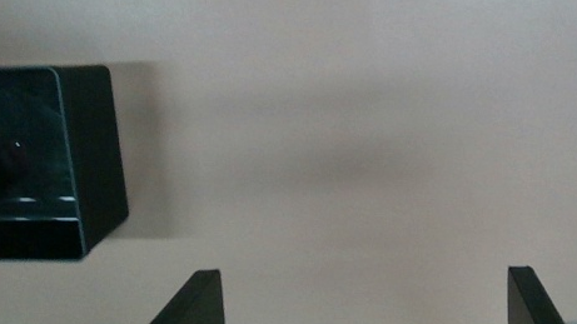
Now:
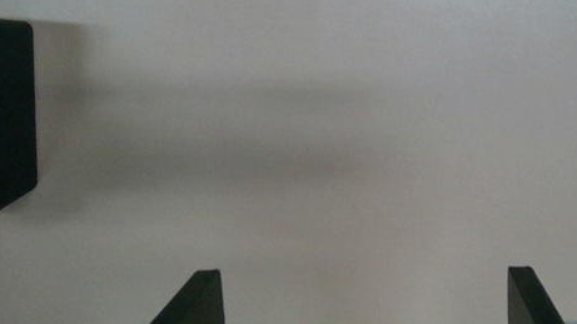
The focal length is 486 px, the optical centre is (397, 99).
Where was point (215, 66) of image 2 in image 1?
[278, 87]
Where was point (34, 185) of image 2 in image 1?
[126, 216]
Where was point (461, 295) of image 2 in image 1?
hidden
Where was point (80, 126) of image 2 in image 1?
[161, 158]
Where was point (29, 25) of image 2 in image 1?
[106, 68]
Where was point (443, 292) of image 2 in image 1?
hidden
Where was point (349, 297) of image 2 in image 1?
[432, 302]
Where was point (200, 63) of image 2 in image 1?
[264, 85]
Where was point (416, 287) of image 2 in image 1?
[499, 288]
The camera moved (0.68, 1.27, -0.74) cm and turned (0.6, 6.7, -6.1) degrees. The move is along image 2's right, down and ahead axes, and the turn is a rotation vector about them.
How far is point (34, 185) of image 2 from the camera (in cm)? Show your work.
Match in image 1: (126, 216)
Lens distortion: small
Without the rotation = (126, 216) rotated by (-0.6, -6.7, 6.1) degrees = (33, 196)
Disparity in y = 196 - 185 = 11 px
Pixels from centre = 196 - 99 = 97 px
Depth = (focal length * move down - pixels from centre * move ahead) / disparity = (486 * 1.27 - 97 * (-0.74)) / 11 = (617.22 - (-71.78)) / 11 = 689 / 11 = 62.6 cm
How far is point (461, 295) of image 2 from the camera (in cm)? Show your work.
Match in image 1: hidden, so can't triangulate
Depth by eye ≈ 67.4 cm
